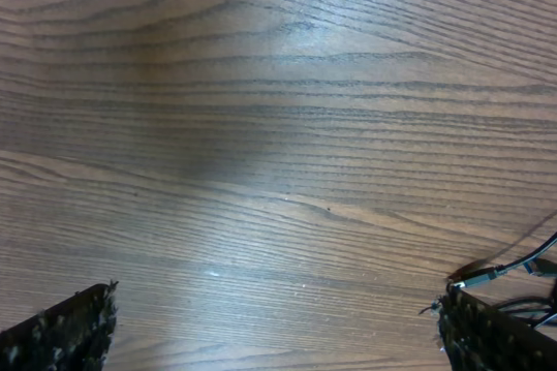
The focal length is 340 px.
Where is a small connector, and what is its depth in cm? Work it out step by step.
Location: (473, 278)
Opposite edges: (453, 284), (500, 270)
Apparent size = √((500 − 453)² + (284 − 270)²) = 49 px
Real size ≈ 4.5 cm
Depth = focal length × real size ÷ apparent size = 340 × 4.5 ÷ 49 = 31.2 cm
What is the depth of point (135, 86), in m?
0.216
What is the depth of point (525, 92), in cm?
24.4
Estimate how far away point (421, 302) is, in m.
0.319
